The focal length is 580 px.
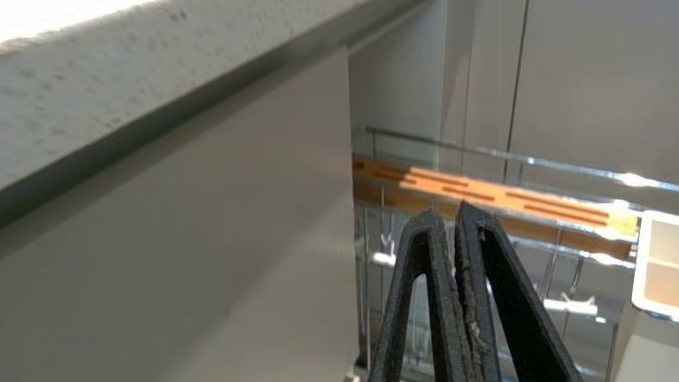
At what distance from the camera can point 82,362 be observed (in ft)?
0.854

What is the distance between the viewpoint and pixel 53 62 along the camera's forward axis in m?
0.190

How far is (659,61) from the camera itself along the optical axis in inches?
25.56

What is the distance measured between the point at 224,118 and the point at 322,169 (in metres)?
0.130

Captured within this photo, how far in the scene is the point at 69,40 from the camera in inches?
7.62

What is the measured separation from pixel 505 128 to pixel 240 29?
0.570m

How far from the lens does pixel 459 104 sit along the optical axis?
0.757 metres

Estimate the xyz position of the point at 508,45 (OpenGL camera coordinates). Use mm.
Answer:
(208, 179, -718)

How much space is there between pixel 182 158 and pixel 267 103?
7.8 centimetres

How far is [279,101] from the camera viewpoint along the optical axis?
0.365m

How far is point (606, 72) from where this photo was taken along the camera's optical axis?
2.235 feet

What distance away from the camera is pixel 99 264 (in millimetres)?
259

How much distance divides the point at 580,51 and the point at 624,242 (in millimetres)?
262

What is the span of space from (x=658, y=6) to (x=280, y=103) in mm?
487

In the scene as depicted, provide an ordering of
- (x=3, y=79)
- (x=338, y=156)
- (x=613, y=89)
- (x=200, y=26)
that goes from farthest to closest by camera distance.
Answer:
(x=613, y=89) > (x=338, y=156) > (x=200, y=26) > (x=3, y=79)

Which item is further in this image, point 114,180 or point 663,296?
point 663,296

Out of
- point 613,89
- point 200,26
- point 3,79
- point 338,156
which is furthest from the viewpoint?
point 613,89

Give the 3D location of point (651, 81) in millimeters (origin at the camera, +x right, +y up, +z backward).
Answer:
(367, 130, -662)

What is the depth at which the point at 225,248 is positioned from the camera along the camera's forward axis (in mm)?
343

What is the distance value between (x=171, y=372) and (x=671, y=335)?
1.285ft

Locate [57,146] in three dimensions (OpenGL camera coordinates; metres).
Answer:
(-0.090, 0.014, -0.197)

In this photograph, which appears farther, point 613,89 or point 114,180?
point 613,89

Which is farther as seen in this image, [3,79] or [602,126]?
[602,126]
